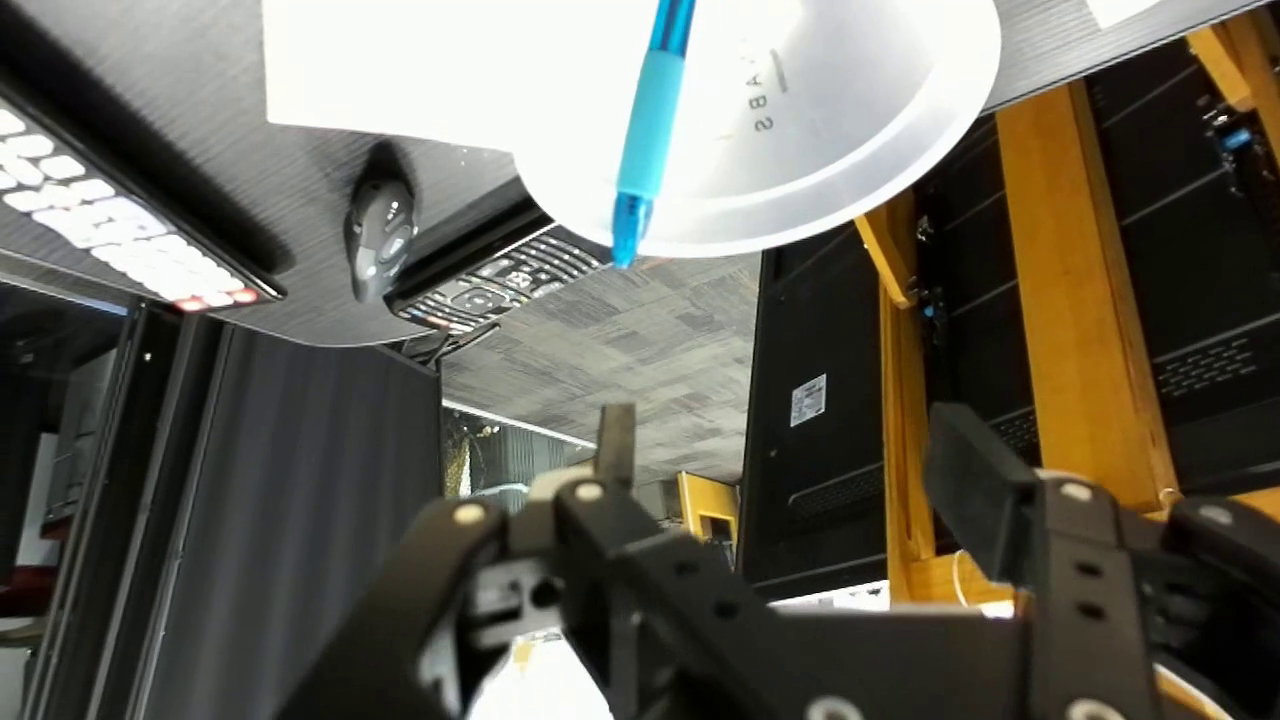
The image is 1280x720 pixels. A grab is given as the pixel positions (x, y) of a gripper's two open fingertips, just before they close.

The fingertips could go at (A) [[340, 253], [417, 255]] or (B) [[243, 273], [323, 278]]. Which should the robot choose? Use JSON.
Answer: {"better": "A", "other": "misses"}

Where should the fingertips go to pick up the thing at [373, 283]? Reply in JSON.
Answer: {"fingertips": [[323, 225], [441, 230]]}

